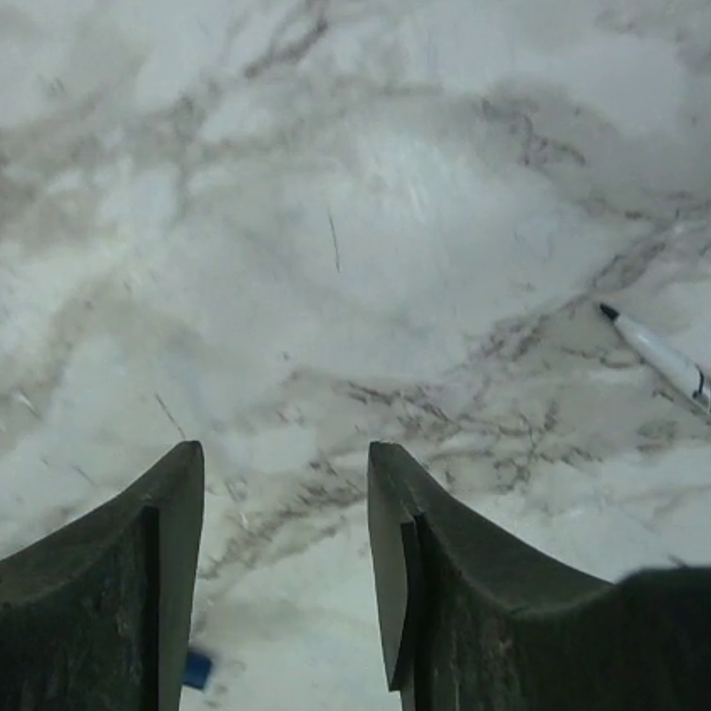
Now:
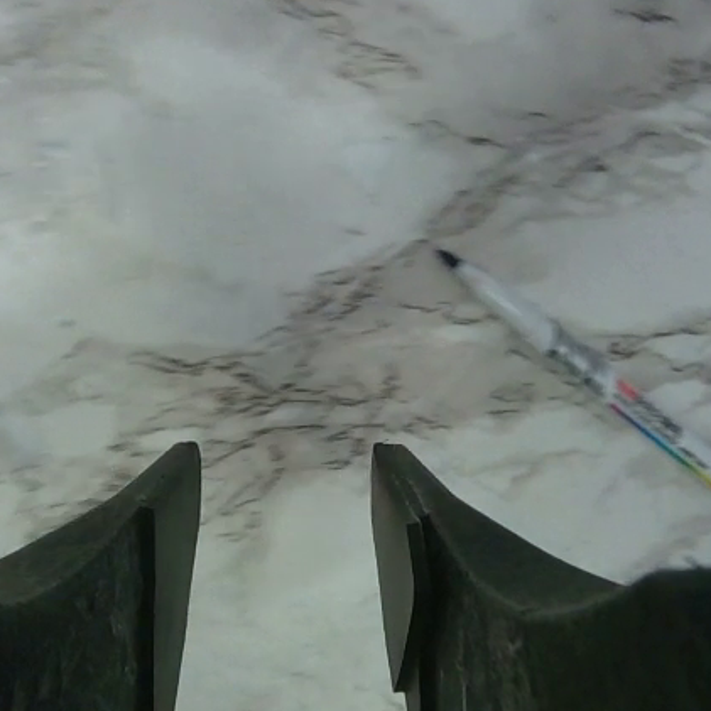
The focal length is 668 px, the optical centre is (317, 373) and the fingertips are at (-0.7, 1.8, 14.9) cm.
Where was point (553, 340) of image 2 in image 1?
[698, 383]
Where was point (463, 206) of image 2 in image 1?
[620, 268]
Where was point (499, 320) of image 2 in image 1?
[648, 365]
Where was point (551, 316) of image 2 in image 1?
[695, 362]
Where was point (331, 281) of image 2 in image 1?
[507, 328]
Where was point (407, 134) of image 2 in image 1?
[575, 209]
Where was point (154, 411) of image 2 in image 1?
[349, 434]
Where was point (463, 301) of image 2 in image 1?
[618, 348]
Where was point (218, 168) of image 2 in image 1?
[420, 233]
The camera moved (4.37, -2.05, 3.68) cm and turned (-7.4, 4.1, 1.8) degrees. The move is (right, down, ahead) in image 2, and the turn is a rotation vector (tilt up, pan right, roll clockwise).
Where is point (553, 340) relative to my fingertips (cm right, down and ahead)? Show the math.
In image 1: (698, 383)
Lens distortion: small
With the camera's turn undone = (698, 383) rotated by (7.4, -4.1, -1.8) degrees = (638, 287)
Parallax in x = 638 − 553 = 85 px
Pixels from centre = 638 − 317 = 321 px
Depth = (focal length × move right − pixels from centre × move ahead) / parallax = (668 × 4.37 − 321 × 3.68) / 85 = (2919.16 − 1181.28) / 85 = 1737.88 / 85 = 20.4 cm
Right of the camera = (x − centre x) × depth / focal length = (553 − 317) × 20.4 / 668 = 7.2 cm
Down from the camera = (y − centre y) × depth / focal length = (340 − 373) × 20.4 / 668 = -1.0 cm
From the fingertips = (right, down, depth) − fingertips = (7.2, -1.0, 20.4) − (-0.7, 1.8, 14.9) = (7.9, -2.8, 5.5) cm
Is that point where the fingertips would close? no
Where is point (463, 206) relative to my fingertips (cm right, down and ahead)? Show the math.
In image 1: (620, 268)
Lens distortion: small
With the camera's turn undone = (620, 268) rotated by (7.4, -4.1, -1.8) degrees = (567, 173)
Parallax in x = 567 − 463 = 104 px
Pixels from centre = 567 − 317 = 250 px
Depth = (focal length × move right − pixels from centre × move ahead) / parallax = (668 × 4.37 − 250 × 3.68) / 104 = (2919.16 − 920) / 104 = 1999.16 / 104 = 19.2 cm
Right of the camera = (x − centre x) × depth / focal length = (463 − 317) × 19.2 / 668 = 4.2 cm
Down from the camera = (y − centre y) × depth / focal length = (206 − 373) × 19.2 / 668 = -4.8 cm
From the fingertips = (right, down, depth) − fingertips = (4.2, -4.8, 19.2) − (-0.7, 1.8, 14.9) = (4.9, -6.6, 4.3) cm
Is that point where the fingertips would close? no
